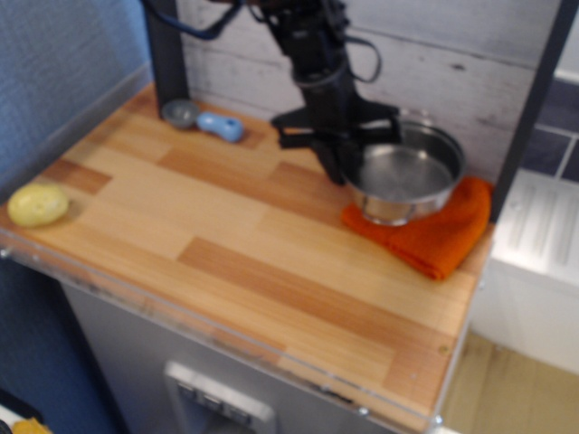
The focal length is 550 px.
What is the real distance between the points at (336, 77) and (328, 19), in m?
0.042
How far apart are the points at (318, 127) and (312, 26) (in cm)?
8.2
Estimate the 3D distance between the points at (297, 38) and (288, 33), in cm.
0.9
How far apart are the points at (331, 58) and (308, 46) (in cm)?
1.8
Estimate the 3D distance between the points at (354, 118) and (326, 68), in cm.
5.2
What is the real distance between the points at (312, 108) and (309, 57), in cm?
4.4
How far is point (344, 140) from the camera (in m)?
0.430
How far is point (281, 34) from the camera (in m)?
0.381
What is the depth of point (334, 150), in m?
0.448
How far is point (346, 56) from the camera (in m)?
0.411
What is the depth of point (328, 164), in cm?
44.7
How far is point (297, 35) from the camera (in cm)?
36.4
